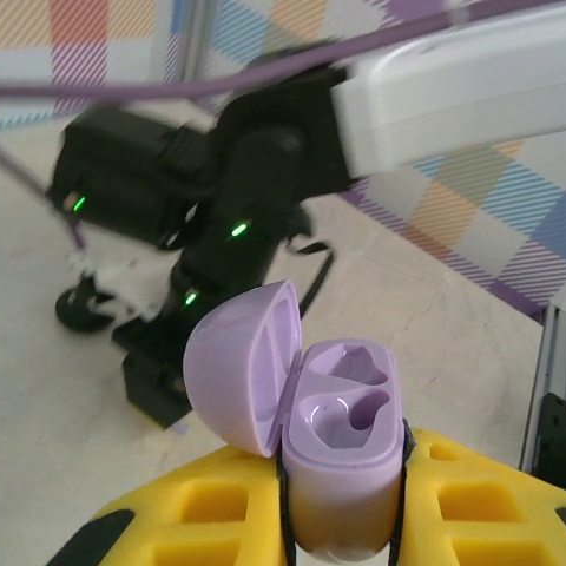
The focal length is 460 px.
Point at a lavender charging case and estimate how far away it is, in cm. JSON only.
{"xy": [324, 401], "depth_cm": 8.0}
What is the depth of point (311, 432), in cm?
7.3
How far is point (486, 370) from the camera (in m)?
0.567
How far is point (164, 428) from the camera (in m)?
0.324
